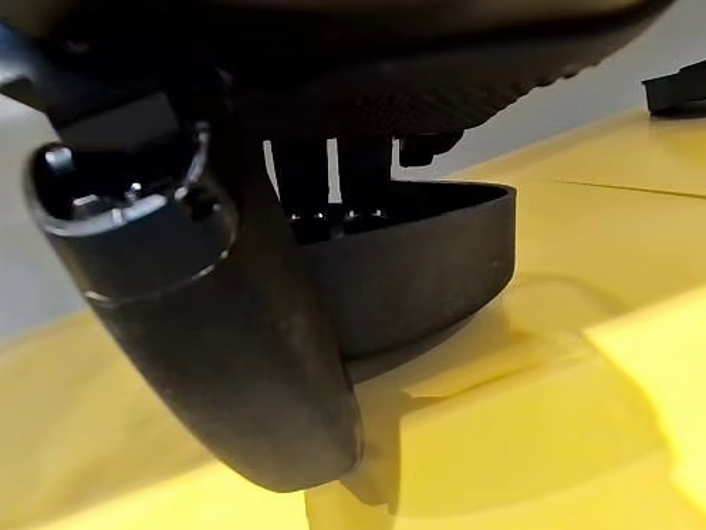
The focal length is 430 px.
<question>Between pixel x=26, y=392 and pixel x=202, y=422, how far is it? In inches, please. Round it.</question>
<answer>10in</answer>
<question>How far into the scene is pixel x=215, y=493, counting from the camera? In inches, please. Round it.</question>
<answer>5in</answer>
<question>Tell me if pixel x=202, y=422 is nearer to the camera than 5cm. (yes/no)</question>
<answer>no</answer>
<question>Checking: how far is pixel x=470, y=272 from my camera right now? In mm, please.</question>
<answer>104mm</answer>
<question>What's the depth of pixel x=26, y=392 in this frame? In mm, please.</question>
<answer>250mm</answer>
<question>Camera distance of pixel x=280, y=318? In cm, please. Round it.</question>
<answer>7cm</answer>
